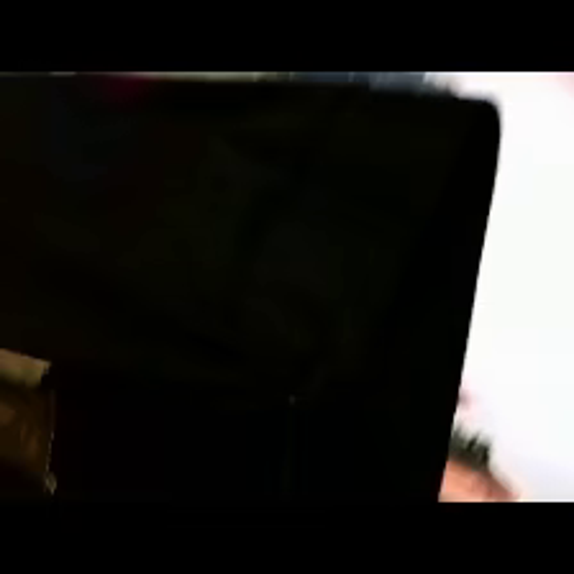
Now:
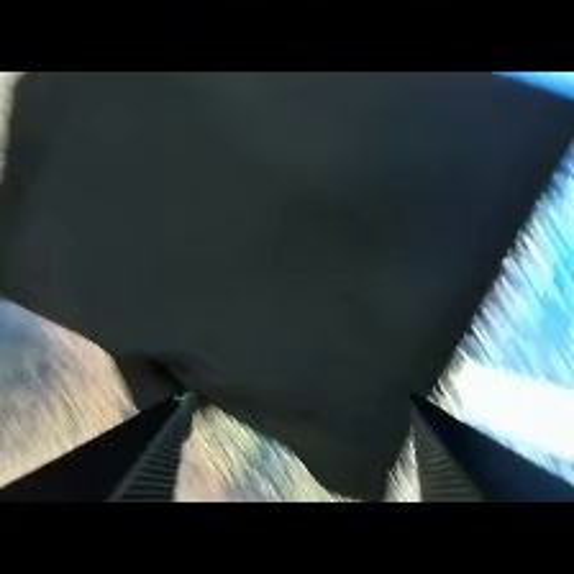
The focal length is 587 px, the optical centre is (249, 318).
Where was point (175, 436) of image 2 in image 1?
on the gripper
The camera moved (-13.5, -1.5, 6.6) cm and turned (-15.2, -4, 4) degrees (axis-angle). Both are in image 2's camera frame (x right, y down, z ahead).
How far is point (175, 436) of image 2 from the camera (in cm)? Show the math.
Same point in image 1: it moves with the camera, so can't triangulate
Estimated depth: about 15.0 cm
